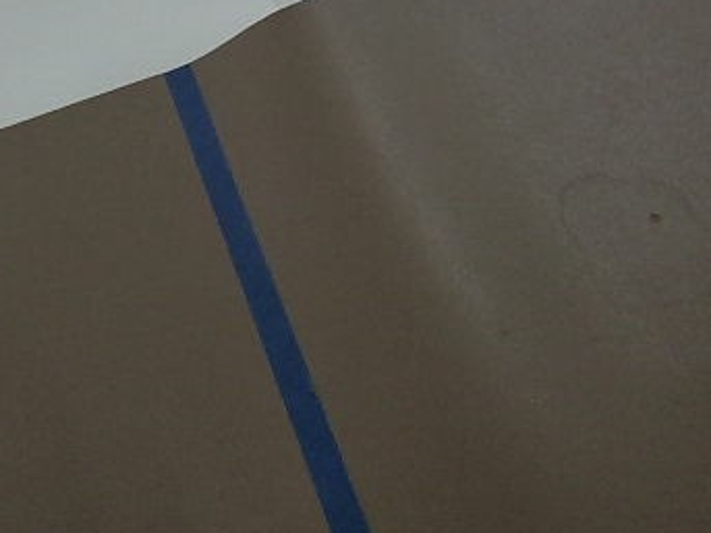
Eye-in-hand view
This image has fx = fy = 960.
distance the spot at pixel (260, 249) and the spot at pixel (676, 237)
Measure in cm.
12.7
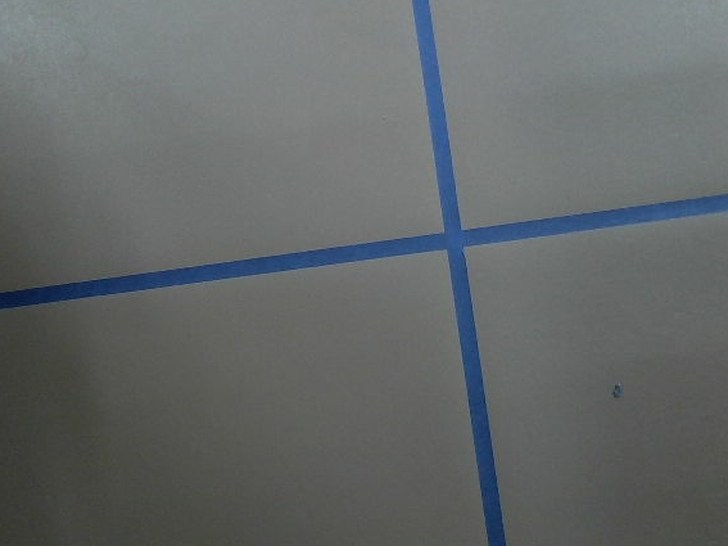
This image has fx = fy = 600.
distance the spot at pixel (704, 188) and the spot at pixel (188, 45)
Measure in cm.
32.0
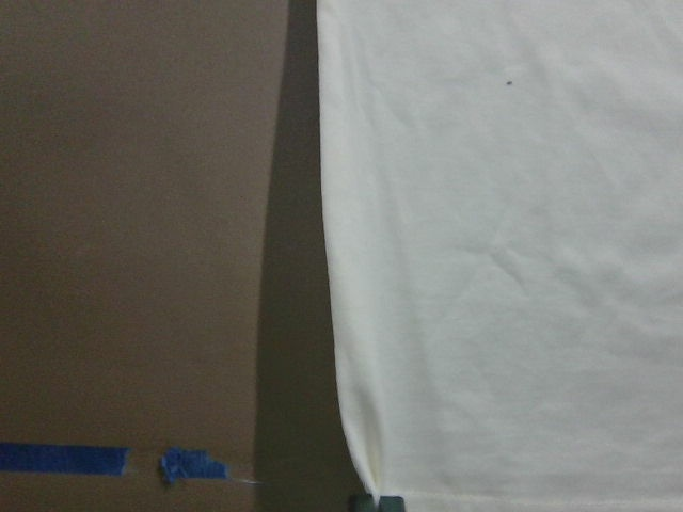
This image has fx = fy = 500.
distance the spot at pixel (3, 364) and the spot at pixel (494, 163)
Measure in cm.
21.5
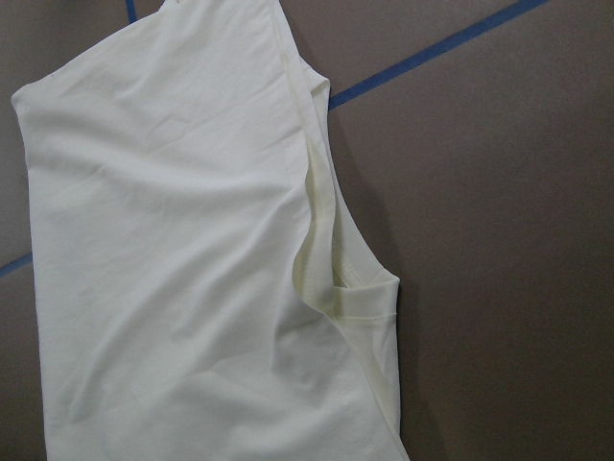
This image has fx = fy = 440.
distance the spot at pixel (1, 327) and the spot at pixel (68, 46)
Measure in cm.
31.3
